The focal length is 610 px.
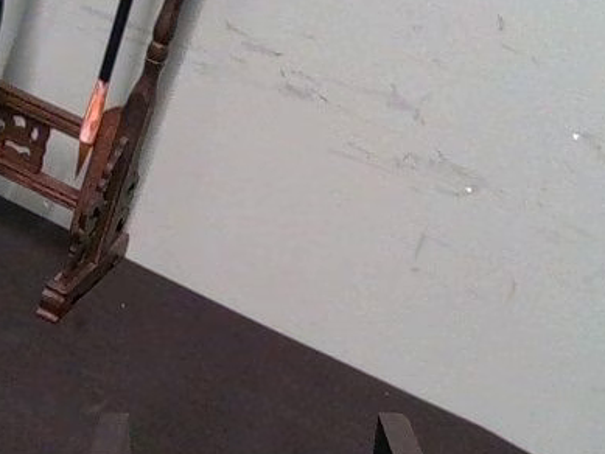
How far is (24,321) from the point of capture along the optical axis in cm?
33.9

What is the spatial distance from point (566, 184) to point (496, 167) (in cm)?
4.0

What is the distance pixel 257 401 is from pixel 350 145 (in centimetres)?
16.7

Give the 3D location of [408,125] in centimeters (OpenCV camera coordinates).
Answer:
(6.2, -6.1, 37.9)

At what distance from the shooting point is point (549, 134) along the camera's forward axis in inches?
14.47

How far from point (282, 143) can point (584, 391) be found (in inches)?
9.88

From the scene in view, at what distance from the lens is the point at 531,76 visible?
359mm

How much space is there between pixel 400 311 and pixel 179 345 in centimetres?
14.9

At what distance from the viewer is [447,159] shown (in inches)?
15.05

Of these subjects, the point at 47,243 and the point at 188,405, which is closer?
the point at 188,405

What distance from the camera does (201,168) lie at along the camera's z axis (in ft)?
1.349

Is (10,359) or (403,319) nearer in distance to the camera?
(10,359)

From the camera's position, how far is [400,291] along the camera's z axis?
41.5 centimetres

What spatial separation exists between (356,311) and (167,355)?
134mm

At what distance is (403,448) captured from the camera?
153 mm

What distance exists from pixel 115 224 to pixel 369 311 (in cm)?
18.0

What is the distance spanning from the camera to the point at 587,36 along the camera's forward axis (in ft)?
1.142

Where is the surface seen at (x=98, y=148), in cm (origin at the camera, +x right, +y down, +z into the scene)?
(-12.2, -4.7, 35.5)

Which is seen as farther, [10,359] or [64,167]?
[64,167]

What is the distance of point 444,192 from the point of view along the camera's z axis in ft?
1.277

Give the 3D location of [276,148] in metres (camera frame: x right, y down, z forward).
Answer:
(-0.018, -0.051, 0.398)
